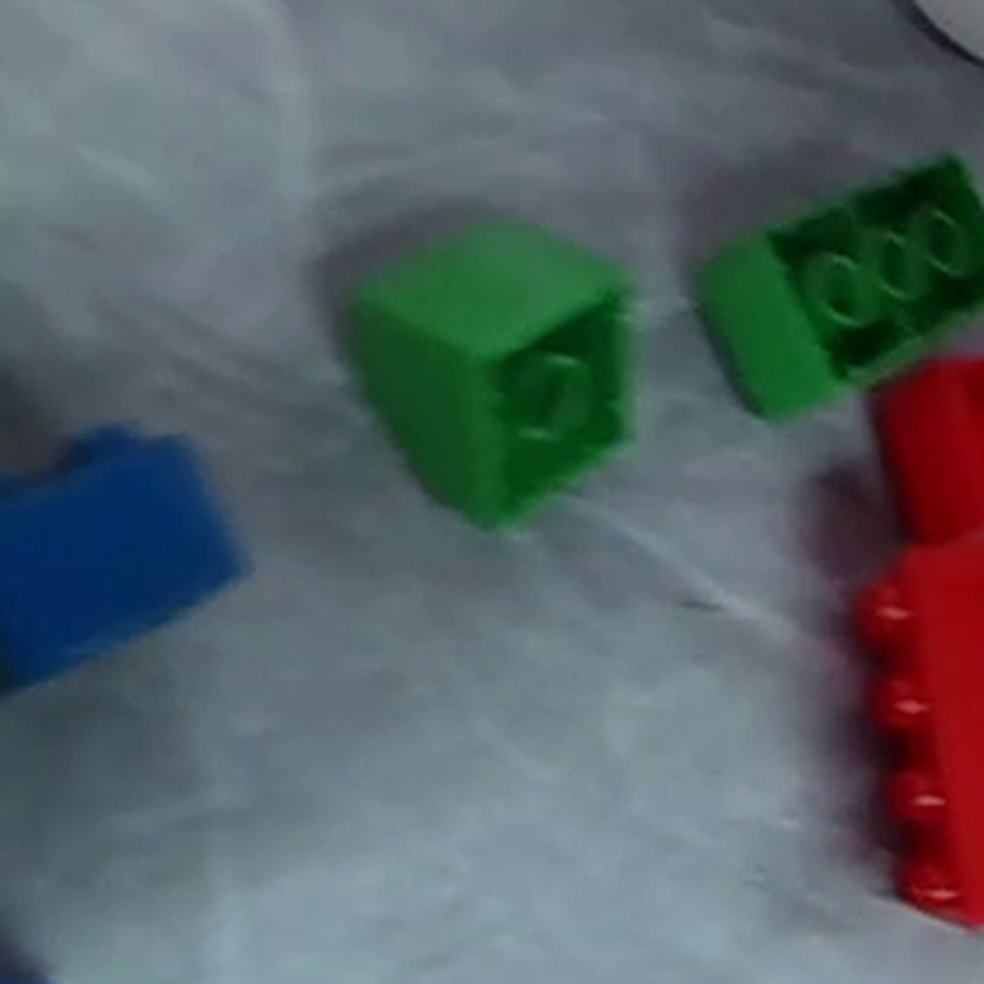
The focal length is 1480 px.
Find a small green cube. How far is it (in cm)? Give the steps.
Location: (484, 334)
Edge pixels: (390, 435), (626, 278)
Size in the image = sqrt((626 - 390)**2 + (435 - 278)**2) = 283 px
Real size ~ 4.2 cm
Distance from the camera = focal length * real size / size in the image = 1480 * 4.2 / 283 = 22.0 cm
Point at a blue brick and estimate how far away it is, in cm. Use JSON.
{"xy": [68, 565], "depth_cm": 15.5}
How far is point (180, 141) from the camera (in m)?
0.22
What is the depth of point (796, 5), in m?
0.31
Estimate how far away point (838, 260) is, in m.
0.26
